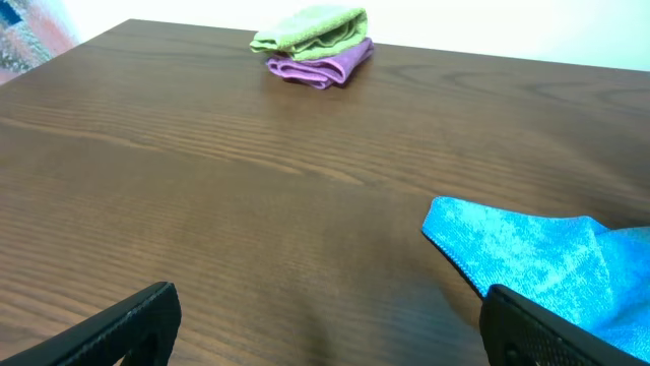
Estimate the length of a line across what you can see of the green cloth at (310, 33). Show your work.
True size ≈ 17.0 cm
Edge pixels: (250, 45), (366, 22)
Size in the image = √((366 - 250)² + (45 - 22)²) = 118 px
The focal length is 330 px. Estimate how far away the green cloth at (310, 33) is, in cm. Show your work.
Distance from the camera = focal length × true size / size in the image = 330 × 17.0 / 118 = 47.5 cm
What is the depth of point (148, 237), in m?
0.278
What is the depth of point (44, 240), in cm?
27.4
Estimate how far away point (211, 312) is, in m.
0.233
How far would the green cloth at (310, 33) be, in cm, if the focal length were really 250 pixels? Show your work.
Distance from the camera = focal length × true size / size in the image = 250 × 17.0 / 118 = 36.0 cm
